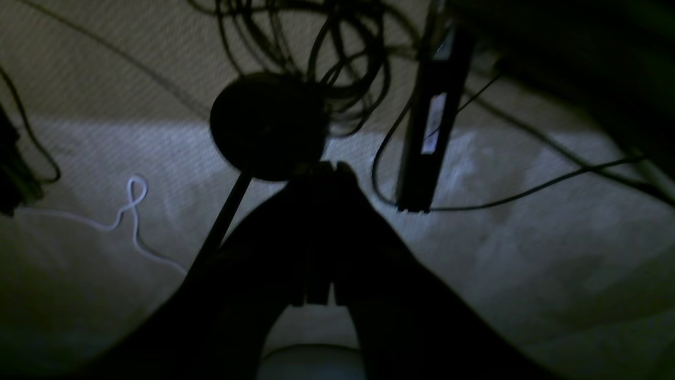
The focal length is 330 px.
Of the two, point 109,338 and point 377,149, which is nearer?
point 377,149

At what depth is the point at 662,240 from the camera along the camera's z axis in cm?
93.9

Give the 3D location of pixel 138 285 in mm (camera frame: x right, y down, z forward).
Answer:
(-727, 348, 1157)

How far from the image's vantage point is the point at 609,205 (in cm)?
87.3

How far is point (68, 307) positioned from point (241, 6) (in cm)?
139.2

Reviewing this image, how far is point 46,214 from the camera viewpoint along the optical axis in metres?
0.962

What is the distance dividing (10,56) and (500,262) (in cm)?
134.9

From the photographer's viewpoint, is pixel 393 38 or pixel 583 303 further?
pixel 583 303

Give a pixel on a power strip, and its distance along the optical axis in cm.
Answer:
(432, 116), 68.2 cm

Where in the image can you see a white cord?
[131, 208]

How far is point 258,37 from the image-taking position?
647 millimetres

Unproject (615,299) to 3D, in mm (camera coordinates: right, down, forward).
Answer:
(901, 357, 1084)

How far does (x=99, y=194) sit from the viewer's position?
906 mm

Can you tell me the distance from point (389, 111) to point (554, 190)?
1.583ft

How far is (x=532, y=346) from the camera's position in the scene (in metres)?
1.261

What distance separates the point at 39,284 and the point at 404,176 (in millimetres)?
1409

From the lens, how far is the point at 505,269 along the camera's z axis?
103.5cm

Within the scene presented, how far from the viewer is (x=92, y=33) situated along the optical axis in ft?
2.130
